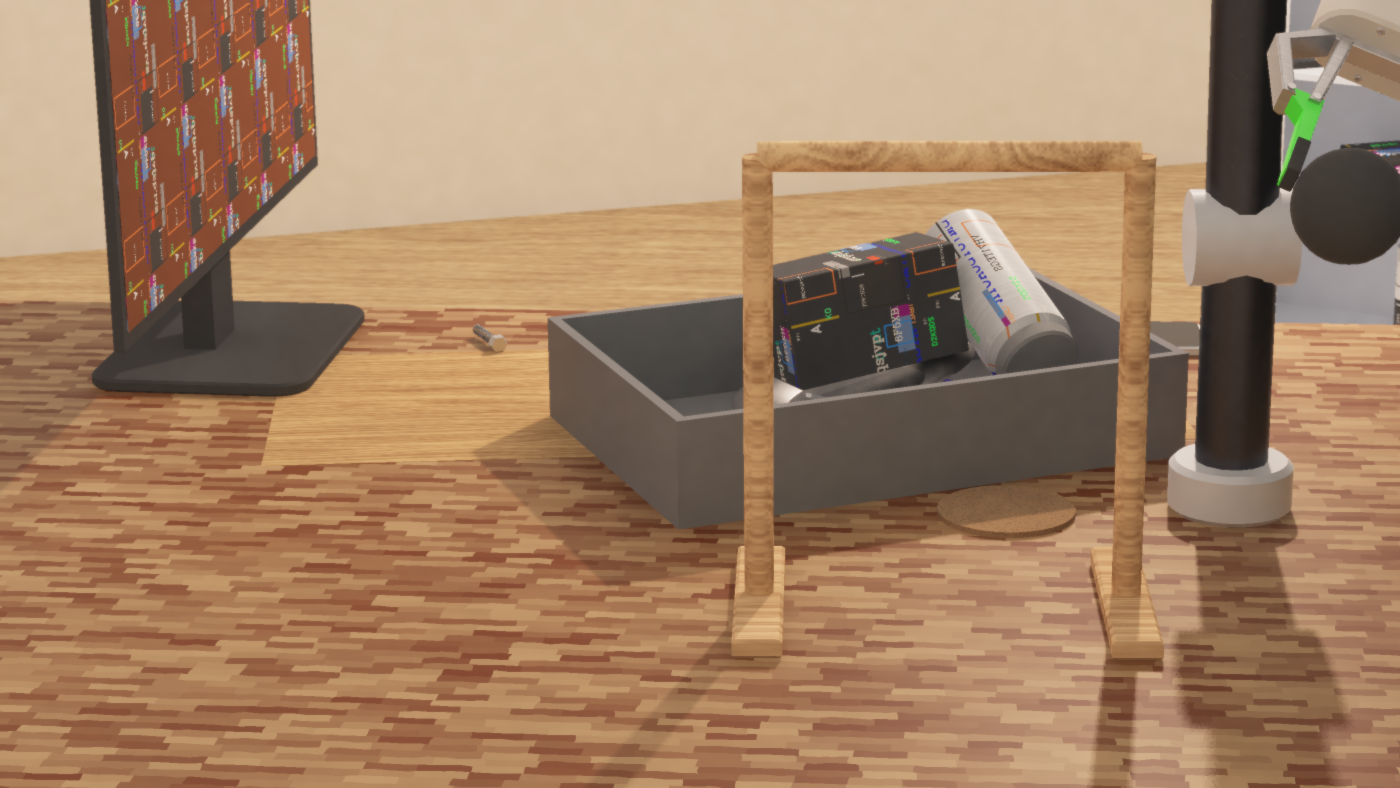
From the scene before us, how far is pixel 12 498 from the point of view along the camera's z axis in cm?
214.3

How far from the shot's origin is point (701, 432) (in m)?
2.06

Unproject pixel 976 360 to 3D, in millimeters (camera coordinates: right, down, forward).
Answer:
(212, -26, 2410)

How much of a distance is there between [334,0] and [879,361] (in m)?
3.39

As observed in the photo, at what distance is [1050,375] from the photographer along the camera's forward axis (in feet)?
7.03

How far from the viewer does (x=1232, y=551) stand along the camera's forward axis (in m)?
2.02

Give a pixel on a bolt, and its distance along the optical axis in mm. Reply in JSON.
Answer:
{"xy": [491, 339], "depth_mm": 2451}

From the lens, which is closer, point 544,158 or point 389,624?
point 389,624

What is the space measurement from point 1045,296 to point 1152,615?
385 mm

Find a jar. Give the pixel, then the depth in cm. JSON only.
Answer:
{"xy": [1003, 299], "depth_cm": 220.4}

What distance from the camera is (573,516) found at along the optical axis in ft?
6.88

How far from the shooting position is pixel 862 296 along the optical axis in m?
2.20

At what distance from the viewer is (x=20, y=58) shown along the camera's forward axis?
17.512 feet

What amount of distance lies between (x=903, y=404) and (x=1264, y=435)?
23.9 cm

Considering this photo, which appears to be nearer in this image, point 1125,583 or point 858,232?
point 1125,583

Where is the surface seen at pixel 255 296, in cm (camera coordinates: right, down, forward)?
(-73.1, -16.0, 517.9)

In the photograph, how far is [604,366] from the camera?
217.2 cm

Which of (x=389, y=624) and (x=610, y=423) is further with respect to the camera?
(x=610, y=423)

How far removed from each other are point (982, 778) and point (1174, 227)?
154.86 inches
